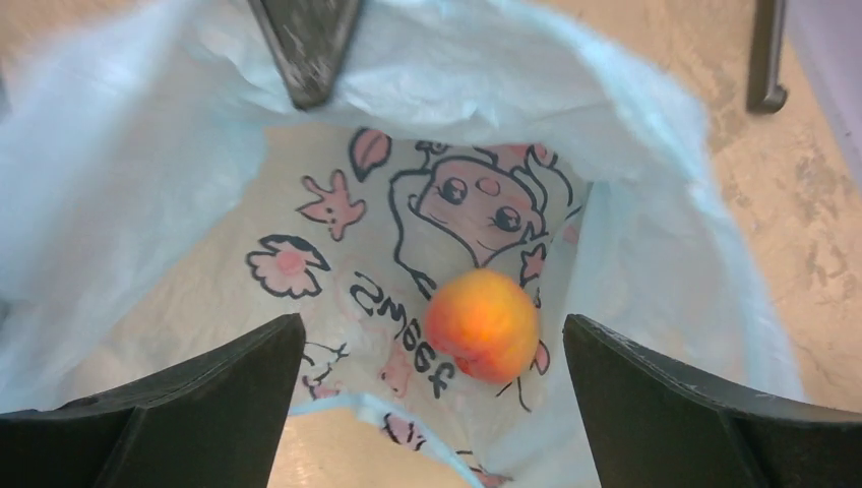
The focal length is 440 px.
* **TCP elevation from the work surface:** 22 centimeters.
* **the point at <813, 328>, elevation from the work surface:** 0 centimeters.
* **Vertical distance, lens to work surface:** 37 centimeters.
